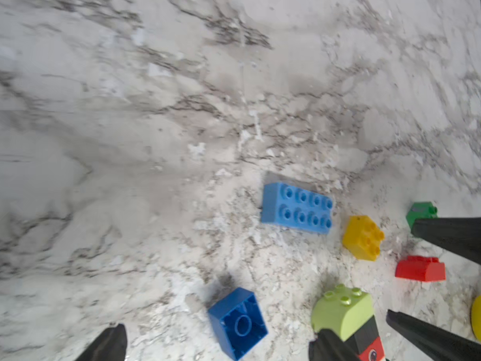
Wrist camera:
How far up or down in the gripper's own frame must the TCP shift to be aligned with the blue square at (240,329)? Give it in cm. 8.4 cm down
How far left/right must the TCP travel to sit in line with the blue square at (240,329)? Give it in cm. 1.8 cm right
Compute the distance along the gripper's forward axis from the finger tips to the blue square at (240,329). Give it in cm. 6.7 cm
